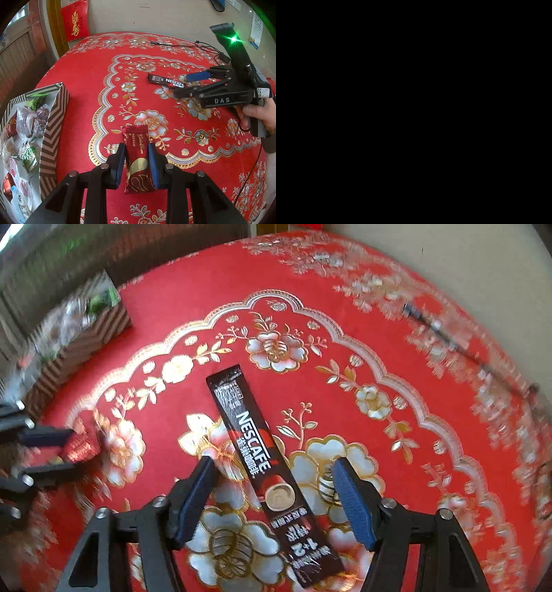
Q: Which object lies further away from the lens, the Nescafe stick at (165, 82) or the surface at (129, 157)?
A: The Nescafe stick at (165, 82).
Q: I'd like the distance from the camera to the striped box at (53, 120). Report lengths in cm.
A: 11.5 cm.
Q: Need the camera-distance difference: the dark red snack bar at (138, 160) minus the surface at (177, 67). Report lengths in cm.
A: -12.8 cm.
